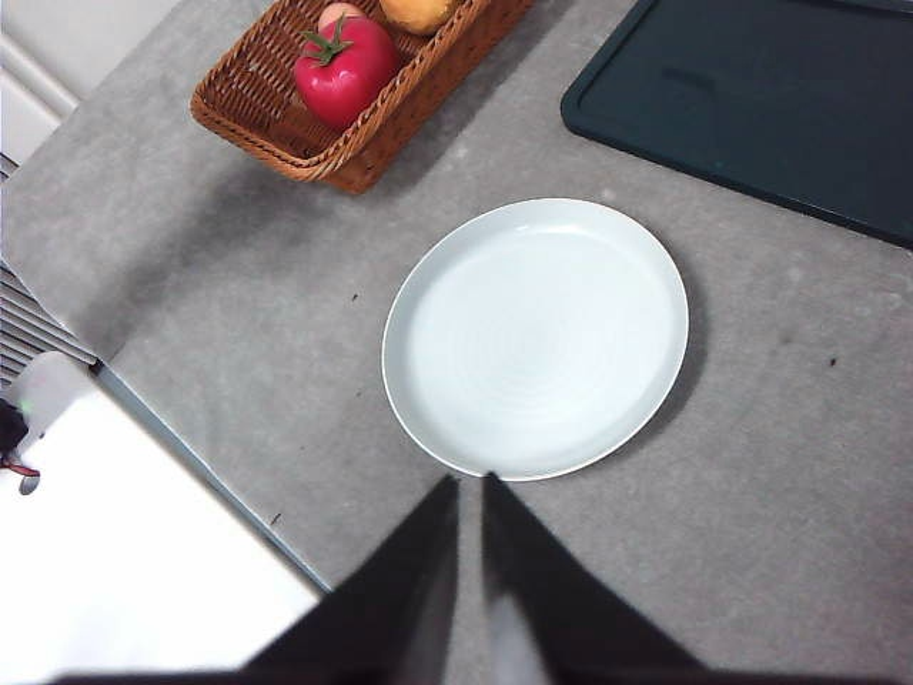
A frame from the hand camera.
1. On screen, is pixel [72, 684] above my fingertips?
No.
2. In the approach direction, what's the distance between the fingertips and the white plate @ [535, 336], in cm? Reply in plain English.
26.2 centimeters from the fingertips.
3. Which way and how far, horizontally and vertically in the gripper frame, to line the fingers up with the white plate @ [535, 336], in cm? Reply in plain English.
The gripper should go 4.1 centimeters right and 6.7 centimeters down.
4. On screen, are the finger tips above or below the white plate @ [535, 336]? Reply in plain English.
In the photo, the finger tips are below the white plate @ [535, 336].
